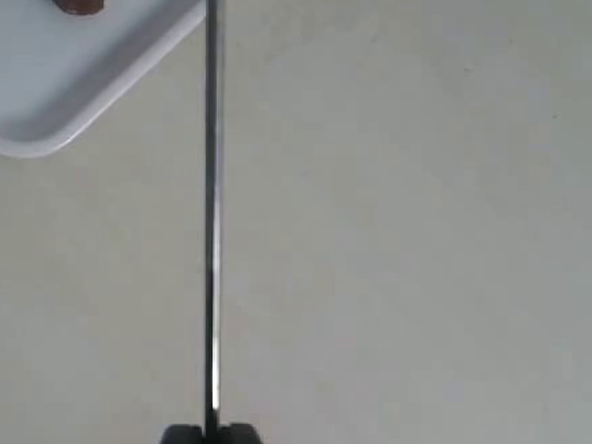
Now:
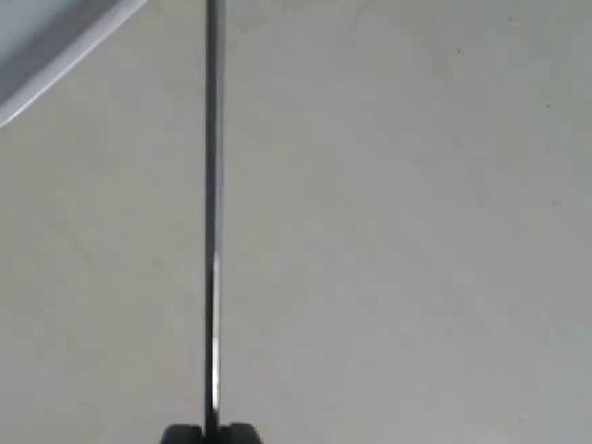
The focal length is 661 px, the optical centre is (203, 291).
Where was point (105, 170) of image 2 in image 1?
[151, 183]
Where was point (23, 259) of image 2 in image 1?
[80, 263]
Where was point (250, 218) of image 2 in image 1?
[282, 222]
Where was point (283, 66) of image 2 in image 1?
[307, 87]
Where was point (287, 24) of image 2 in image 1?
[309, 50]
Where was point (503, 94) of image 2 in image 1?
[512, 104]
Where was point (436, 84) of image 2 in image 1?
[448, 96]
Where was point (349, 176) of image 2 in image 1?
[371, 182]
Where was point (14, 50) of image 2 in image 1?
[71, 83]
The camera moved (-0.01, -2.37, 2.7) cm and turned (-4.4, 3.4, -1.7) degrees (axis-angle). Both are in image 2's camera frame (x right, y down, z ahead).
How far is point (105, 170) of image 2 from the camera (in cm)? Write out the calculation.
In image 1: (151, 183)
Lens distortion: small
With the camera's turn undone = (151, 183) rotated by (4.4, -3.4, 1.7) degrees = (114, 127)
Disparity in y = 127 - 170 = -43 px
Pixels from centre = 127 - 291 = -164 px
Depth = (focal length × move down - pixels from centre × move ahead) / disparity = (661 × (-2.37) - (-164) × 2.7) / (-43) = (-1566.57 - (-442.8)) / (-43) = -1123.77 / (-43) = 26.1 cm
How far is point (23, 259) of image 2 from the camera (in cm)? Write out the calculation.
In image 1: (80, 263)
Lens distortion: small
With the camera's turn undone = (80, 263) rotated by (4.4, -3.4, 1.7) degrees = (40, 207)
Disparity in y = 207 - 259 = -52 px
Pixels from centre = 207 - 291 = -84 px
Depth = (focal length × move down - pixels from centre × move ahead) / disparity = (661 × (-2.37) - (-84) × 2.7) / (-52) = (-1566.57 - (-226.8)) / (-52) = -1339.77 / (-52) = 25.8 cm
